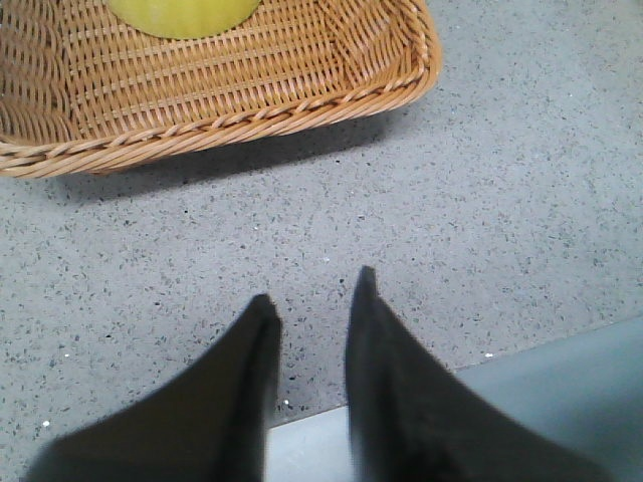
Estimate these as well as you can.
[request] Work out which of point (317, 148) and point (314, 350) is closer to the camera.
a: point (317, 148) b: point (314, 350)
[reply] b
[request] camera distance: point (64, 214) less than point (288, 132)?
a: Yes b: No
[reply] b
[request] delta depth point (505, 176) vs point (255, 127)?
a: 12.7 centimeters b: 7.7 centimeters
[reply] b
